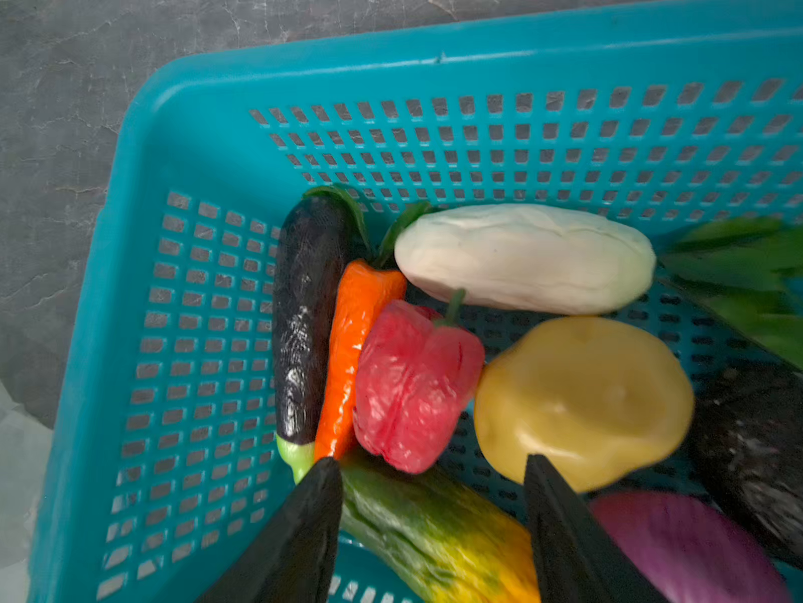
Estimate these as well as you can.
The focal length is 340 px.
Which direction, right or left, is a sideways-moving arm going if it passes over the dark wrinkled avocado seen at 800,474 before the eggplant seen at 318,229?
Left.
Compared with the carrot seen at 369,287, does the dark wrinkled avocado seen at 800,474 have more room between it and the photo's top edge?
Yes.
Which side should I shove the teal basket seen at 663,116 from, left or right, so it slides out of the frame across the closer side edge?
Left.
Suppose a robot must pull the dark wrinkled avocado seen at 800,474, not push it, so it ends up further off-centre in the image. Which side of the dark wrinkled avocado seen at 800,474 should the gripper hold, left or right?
Right.
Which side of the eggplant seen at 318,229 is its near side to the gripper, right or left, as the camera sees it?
Right.
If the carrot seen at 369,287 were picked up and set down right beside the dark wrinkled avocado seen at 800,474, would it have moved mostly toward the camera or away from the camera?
Toward the camera.
